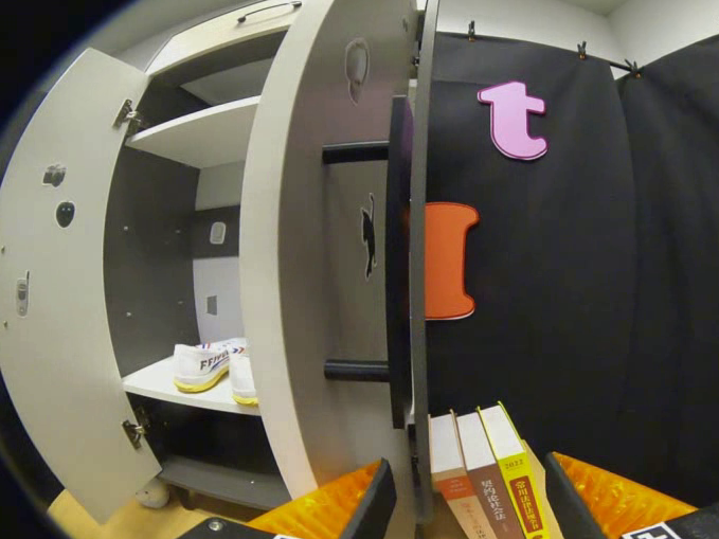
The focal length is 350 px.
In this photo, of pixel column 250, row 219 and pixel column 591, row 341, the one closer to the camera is pixel column 250, row 219.
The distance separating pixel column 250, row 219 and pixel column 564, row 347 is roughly 32.8 inches.
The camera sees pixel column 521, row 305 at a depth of 28.8 inches.
